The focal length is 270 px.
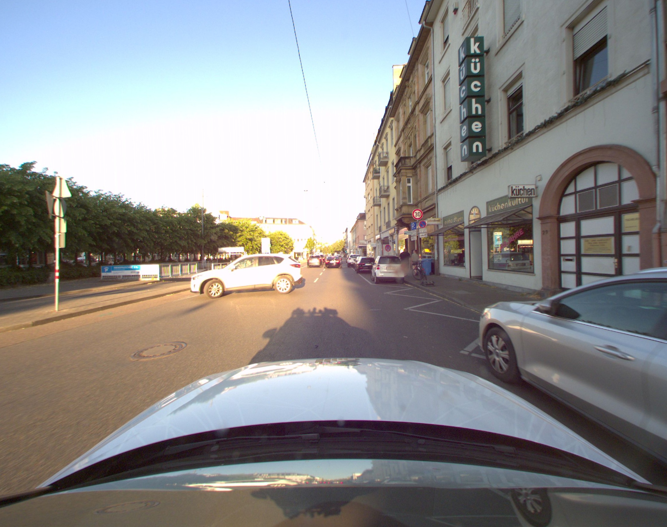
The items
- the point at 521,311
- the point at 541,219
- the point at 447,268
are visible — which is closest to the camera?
the point at 521,311

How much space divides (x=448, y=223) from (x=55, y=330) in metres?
16.4

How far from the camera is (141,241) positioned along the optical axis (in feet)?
88.1

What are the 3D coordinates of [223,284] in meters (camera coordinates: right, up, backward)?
(-4.37, -0.82, -10.85)

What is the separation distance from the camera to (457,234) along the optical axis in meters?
16.0

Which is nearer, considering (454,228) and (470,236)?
(470,236)

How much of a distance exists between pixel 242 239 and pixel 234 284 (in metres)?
36.7

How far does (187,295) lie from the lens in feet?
40.8

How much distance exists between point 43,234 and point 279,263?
51.3ft

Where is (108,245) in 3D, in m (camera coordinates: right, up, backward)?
(-20.41, 1.57, -24.70)

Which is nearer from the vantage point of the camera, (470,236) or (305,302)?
(305,302)

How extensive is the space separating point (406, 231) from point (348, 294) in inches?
501

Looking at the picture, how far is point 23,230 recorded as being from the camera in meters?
15.2

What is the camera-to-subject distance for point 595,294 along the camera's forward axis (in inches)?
95.6

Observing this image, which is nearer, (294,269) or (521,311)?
(521,311)

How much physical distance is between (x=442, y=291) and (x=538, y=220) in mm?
3975

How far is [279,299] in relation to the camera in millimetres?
10093

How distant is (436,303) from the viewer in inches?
354

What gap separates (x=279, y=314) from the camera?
728 centimetres

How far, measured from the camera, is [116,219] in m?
25.4

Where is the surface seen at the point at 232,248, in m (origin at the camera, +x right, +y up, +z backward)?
(-15.72, 2.38, -42.45)

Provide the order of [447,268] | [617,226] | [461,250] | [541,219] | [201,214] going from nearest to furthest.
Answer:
1. [617,226]
2. [541,219]
3. [461,250]
4. [447,268]
5. [201,214]

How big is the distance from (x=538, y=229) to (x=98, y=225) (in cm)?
2959
